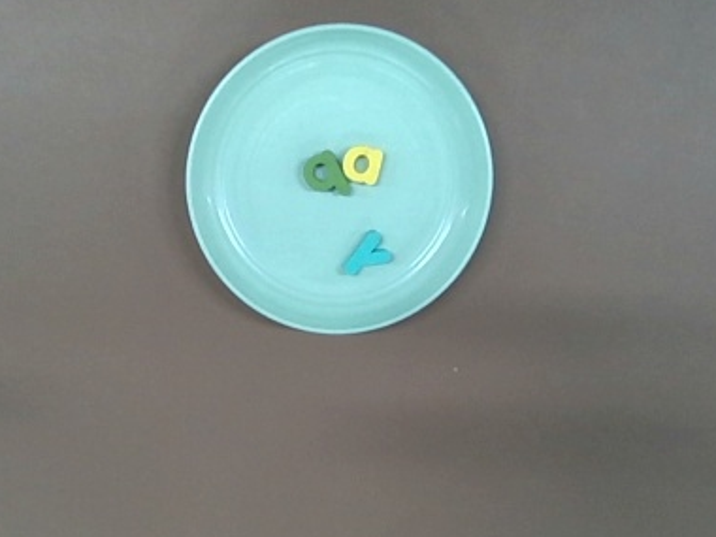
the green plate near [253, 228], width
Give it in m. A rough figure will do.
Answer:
About 0.20 metres.
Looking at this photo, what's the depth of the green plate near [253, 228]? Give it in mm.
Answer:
About 493 millimetres.
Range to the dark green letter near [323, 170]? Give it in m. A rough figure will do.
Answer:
About 0.48 metres.
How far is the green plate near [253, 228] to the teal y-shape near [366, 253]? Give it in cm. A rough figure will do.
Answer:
About 8 centimetres.
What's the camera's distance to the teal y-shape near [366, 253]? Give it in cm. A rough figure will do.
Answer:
About 49 centimetres.
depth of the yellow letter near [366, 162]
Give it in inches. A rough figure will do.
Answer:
About 19 inches.
